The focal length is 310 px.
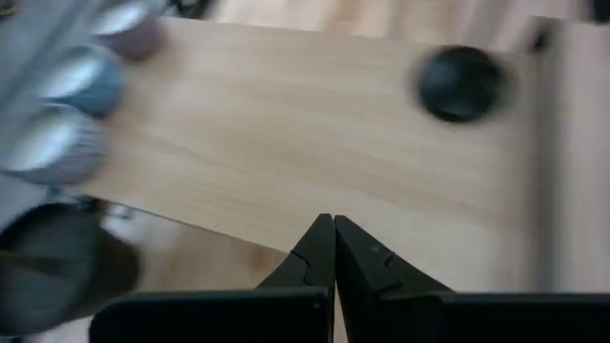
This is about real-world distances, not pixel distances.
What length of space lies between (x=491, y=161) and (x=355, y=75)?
12.1 centimetres

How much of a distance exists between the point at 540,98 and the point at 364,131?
0.423 feet

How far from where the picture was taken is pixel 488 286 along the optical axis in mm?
176

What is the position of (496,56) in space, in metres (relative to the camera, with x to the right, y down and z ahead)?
(0.146, -0.092, 0.236)

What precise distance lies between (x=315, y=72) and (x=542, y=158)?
178mm

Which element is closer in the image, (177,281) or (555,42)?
(555,42)

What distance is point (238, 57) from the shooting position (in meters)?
0.282

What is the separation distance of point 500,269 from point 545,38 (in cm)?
17.9

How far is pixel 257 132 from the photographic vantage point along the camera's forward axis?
0.801 feet

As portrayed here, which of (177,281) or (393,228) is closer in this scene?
(393,228)

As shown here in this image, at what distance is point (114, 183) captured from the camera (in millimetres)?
243

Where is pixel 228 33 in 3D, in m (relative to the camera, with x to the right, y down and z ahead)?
(-0.077, -0.137, 0.297)

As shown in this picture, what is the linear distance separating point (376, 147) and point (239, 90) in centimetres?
12.7

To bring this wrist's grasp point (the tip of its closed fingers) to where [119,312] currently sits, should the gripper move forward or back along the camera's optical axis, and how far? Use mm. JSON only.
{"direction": "back", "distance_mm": 73}

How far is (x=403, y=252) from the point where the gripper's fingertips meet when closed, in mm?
99

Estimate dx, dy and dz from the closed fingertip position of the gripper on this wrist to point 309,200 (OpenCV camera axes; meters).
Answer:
(-0.009, -0.001, 0.104)

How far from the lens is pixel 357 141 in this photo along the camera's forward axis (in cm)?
22.8

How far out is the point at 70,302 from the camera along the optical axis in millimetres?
267

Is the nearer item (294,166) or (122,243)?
(294,166)

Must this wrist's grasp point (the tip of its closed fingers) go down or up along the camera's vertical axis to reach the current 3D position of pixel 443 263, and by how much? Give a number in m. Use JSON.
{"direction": "down", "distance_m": 0.034}

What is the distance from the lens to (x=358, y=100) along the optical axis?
243 mm

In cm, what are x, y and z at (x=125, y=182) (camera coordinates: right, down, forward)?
(-14.4, 0.6, 24.2)

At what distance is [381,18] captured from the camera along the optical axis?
47.1 centimetres

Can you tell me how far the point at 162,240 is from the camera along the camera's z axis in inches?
14.79

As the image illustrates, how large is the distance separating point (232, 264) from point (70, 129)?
205mm
